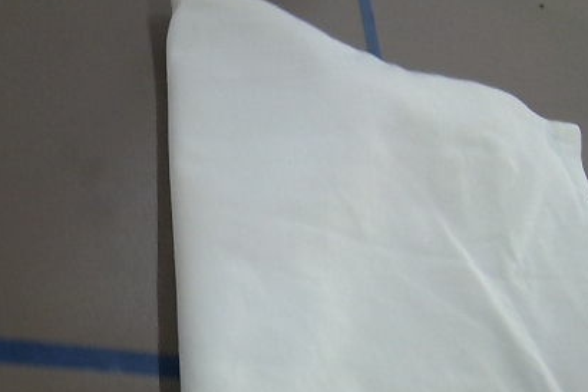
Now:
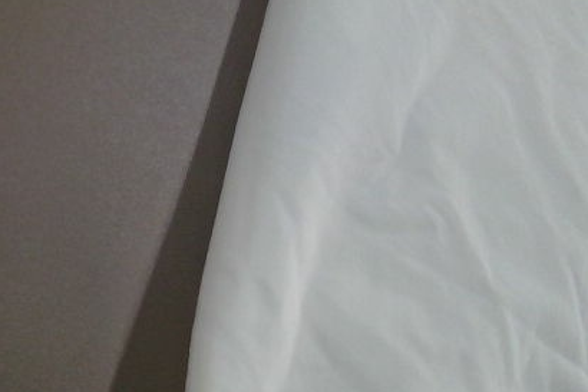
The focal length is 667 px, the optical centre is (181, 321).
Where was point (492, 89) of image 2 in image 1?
out of view
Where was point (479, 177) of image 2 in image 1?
out of view
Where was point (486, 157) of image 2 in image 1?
out of view
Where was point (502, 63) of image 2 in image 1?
out of view
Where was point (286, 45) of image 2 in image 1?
out of view
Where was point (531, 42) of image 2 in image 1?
out of view
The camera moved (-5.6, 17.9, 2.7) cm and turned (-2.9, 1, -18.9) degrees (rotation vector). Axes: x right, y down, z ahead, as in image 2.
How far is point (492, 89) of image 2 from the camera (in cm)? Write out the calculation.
Match in image 1: out of view, so can't triangulate
Depth by eye ~ 26.8 cm
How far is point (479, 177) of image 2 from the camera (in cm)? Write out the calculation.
Match in image 1: out of view, so can't triangulate
Depth by eye ~ 25.6 cm
